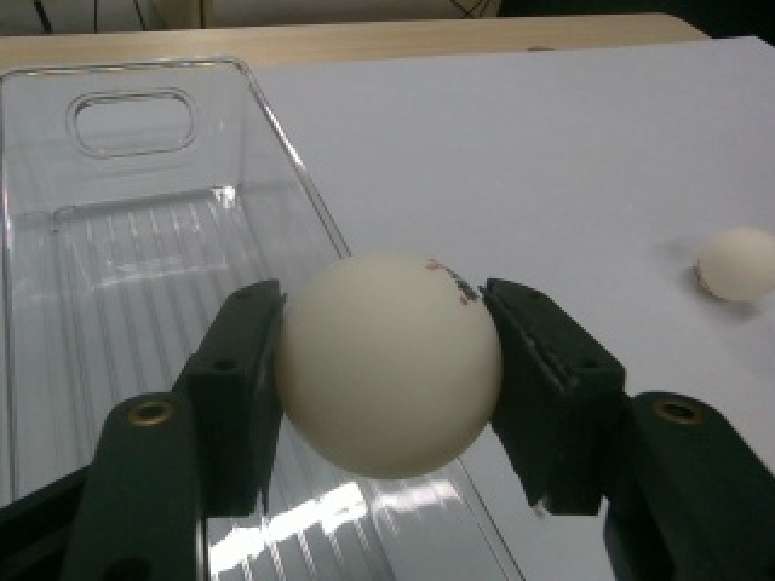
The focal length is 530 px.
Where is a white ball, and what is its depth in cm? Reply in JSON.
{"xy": [744, 257], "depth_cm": 26.2}
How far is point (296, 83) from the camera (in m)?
0.354
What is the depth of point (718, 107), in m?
0.429
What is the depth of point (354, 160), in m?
0.311
